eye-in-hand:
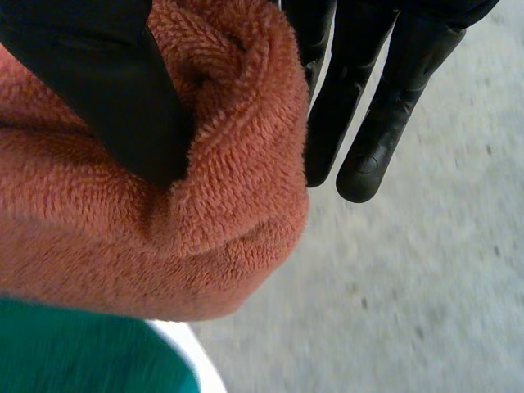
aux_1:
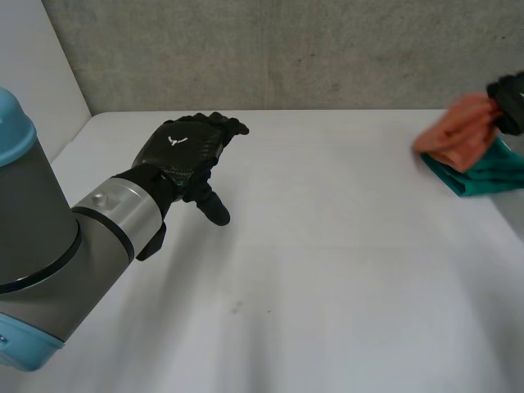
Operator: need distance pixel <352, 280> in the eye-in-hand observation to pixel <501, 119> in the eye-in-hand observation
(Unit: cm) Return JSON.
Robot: {"answer_cm": 29.4}
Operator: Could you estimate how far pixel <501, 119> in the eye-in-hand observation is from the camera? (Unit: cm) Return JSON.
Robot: {"answer_cm": 42.8}
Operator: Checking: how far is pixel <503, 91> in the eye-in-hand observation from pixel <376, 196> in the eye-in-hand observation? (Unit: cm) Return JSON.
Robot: {"answer_cm": 22.6}
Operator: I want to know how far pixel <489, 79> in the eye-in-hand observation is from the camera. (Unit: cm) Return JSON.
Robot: {"answer_cm": 43.9}
